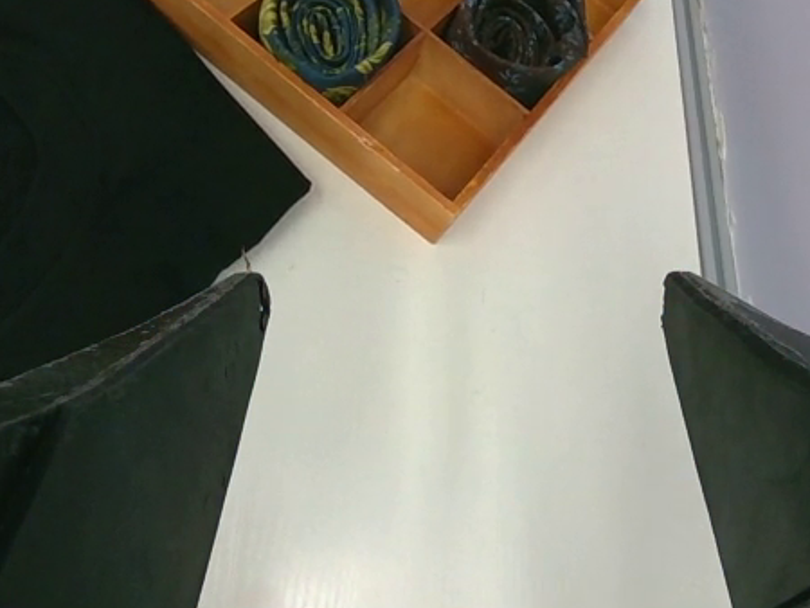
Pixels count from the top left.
the black cloth @ 114,180 ahead of fingertips along the gripper's axis	15.4 centimeters
the black cloth @ 114,180 left-right relation to gripper	left
